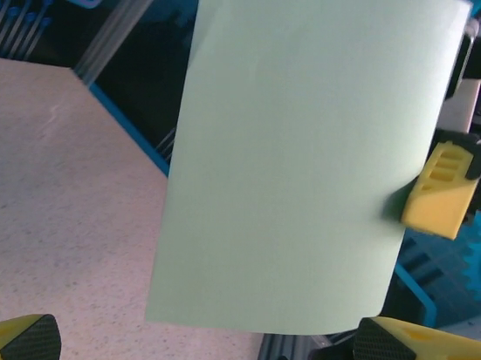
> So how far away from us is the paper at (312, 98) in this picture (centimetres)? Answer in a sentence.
From where the picture was taken, the paper at (312, 98) is about 13.9 cm away.
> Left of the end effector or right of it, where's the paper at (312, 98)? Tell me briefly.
The paper at (312, 98) lies to the gripper's right.
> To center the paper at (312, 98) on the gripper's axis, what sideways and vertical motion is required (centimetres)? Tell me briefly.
Move 4.3 cm to the right and 5.0 cm up.
